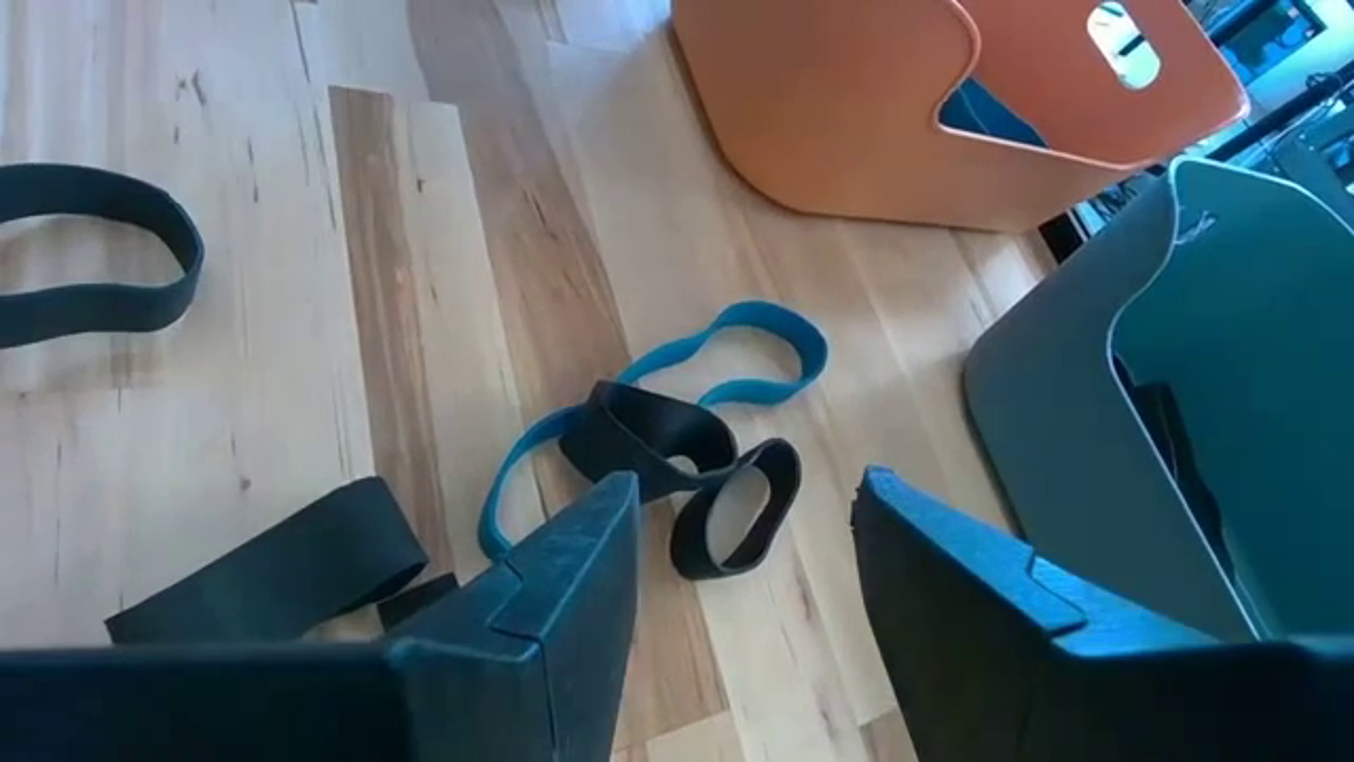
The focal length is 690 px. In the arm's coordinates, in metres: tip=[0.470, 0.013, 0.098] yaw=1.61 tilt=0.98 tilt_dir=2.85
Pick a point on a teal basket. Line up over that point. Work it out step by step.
Teal basket: pixel (1206, 288)
Where the gripper would land: (562, 625)
Gap right in the image ≈ 0.307 m
Gap up in the image ≈ 0.181 m
Image right, in the arm's axes = (cos(yaw), sin(yaw)) = (cos(1.61), sin(1.61)) = (-0.039, 0.999)
Image up, in the arm's axes = (-sin(yaw), cos(yaw)) = (-0.999, -0.039)
Move = gap right × image right + gap up × image up = 0.307 × (-0.039, 0.999) + 0.181 × (-0.999, -0.039) = (-0.193, 0.300) m
New position = tip + move = (0.470, 0.013) + (-0.193, 0.300) = (0.277, 0.313) m
Length of the move = √((-0.193)² + 0.300²) = 0.357 m
Lined up before the move (within 0.02 m)? 0.357 ≥ 0.02, so no
